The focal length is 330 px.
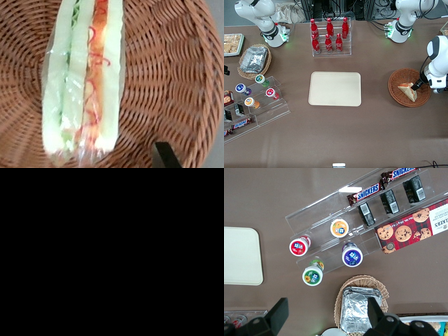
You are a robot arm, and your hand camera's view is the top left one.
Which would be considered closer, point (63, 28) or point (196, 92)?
point (63, 28)

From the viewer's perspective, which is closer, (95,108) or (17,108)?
(95,108)

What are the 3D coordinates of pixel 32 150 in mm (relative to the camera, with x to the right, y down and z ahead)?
(-78, 64, 325)

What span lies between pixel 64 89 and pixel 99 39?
0.044 meters

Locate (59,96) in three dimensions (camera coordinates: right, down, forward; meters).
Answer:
(-0.038, 0.009, 0.238)

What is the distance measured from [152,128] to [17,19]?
16.1cm

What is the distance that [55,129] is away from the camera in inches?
9.51

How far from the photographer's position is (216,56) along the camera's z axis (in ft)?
0.867

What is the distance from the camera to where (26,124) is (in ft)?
1.050

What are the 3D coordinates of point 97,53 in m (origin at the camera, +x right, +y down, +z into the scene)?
(-0.011, -0.022, 0.237)

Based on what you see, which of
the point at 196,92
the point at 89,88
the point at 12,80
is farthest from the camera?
the point at 12,80

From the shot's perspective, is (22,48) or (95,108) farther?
(22,48)

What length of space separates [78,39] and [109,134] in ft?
0.239

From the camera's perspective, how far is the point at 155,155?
5.80 inches

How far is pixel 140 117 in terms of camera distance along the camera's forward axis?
31.6 cm

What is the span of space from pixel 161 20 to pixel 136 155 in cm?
12.9

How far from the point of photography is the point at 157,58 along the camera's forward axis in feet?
0.978

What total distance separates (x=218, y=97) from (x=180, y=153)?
2.35 inches

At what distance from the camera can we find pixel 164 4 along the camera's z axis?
0.270 meters

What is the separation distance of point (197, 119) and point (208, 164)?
0.085 metres

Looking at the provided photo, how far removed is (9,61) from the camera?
302 mm

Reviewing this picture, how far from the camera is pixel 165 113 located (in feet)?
1.010

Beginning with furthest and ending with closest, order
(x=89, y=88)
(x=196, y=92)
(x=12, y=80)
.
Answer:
(x=12, y=80) → (x=196, y=92) → (x=89, y=88)
